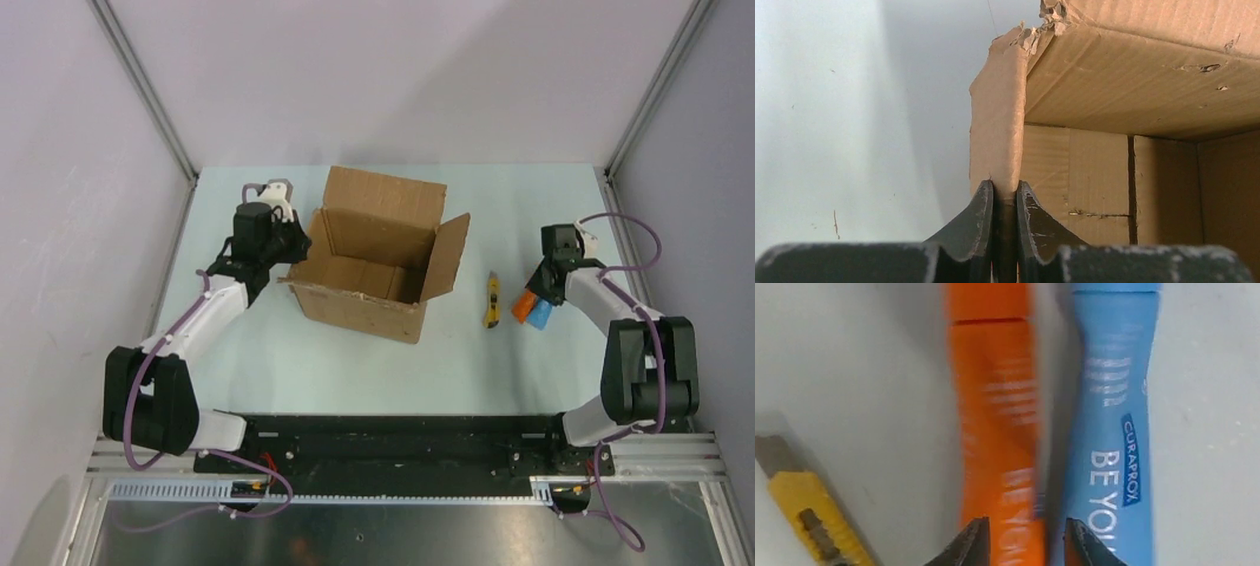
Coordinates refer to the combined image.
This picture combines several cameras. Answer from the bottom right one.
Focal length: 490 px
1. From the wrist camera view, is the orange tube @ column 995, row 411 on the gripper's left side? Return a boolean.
True
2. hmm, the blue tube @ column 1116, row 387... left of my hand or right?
Right.
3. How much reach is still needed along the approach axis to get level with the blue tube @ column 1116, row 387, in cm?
4.1 centimeters.
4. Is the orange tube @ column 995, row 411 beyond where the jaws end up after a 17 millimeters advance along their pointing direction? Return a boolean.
True
